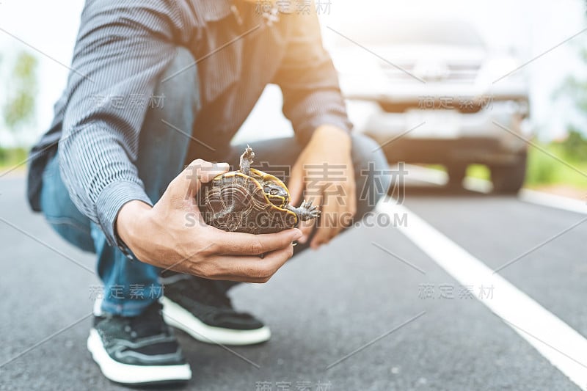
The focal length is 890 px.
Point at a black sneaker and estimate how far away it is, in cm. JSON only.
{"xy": [208, 312], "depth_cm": 177.0}
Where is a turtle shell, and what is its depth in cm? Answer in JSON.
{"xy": [244, 204], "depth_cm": 112.7}
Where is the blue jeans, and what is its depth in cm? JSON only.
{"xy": [164, 168], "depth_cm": 148.5}
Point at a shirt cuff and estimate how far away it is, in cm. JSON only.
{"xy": [114, 206], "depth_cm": 123.7}
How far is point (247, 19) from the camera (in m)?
1.530
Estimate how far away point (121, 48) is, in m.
1.375
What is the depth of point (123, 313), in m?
1.580
